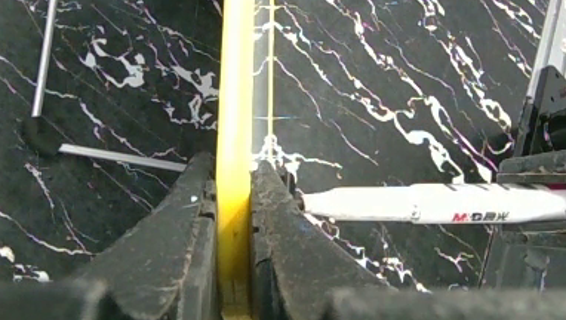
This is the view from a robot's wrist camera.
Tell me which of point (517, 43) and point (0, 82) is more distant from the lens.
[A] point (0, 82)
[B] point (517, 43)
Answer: [B]
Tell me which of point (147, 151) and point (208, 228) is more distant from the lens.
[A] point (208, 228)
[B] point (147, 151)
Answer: [B]
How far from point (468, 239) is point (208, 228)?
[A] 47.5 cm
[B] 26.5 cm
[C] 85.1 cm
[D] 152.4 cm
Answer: [A]
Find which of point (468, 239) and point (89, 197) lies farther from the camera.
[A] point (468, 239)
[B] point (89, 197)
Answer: [A]
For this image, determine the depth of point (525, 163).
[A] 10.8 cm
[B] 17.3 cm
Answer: [B]
